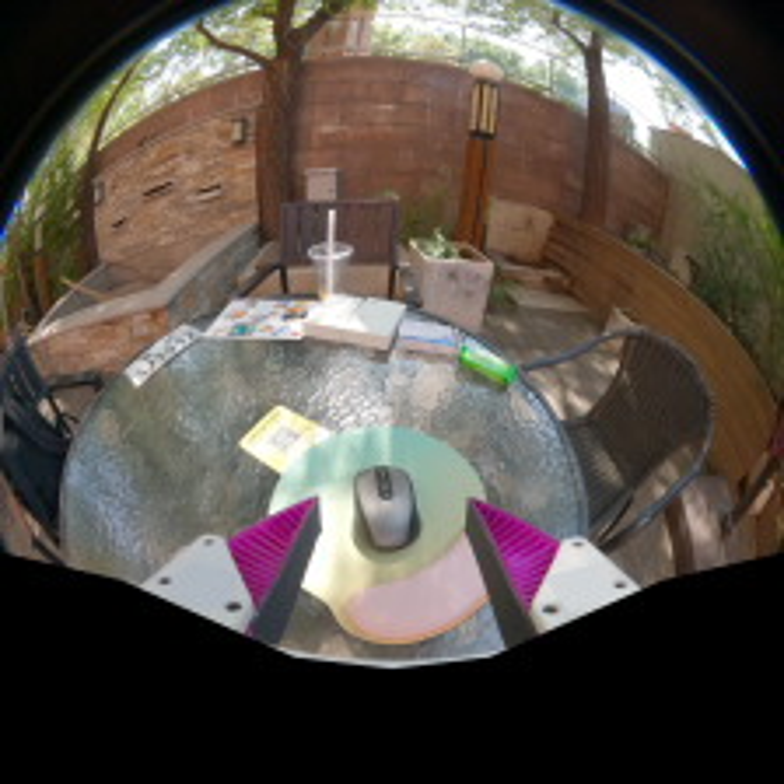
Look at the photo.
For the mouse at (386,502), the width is 0.050 m.
